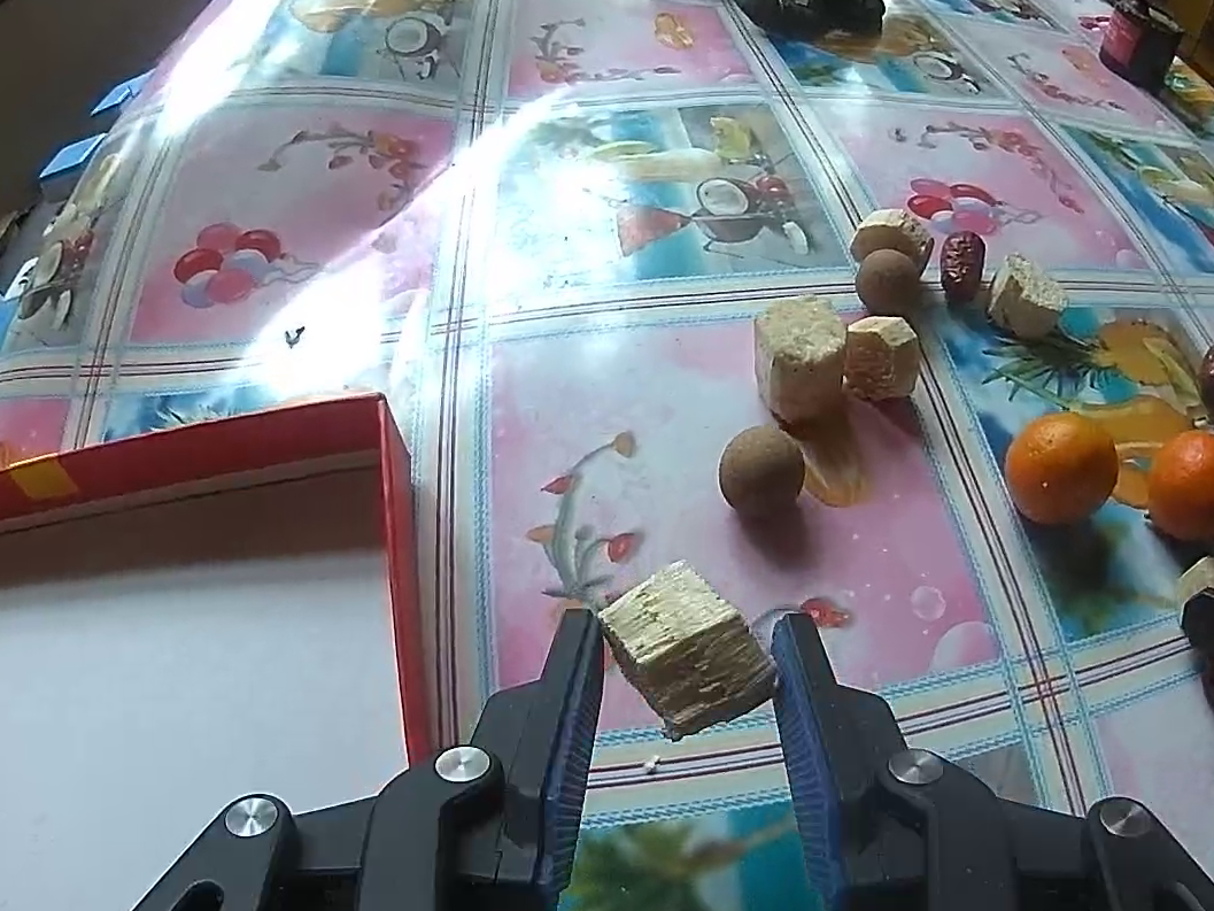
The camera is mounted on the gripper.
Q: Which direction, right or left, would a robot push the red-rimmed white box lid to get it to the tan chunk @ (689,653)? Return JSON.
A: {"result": "right"}
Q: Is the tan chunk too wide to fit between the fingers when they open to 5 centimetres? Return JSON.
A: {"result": false}
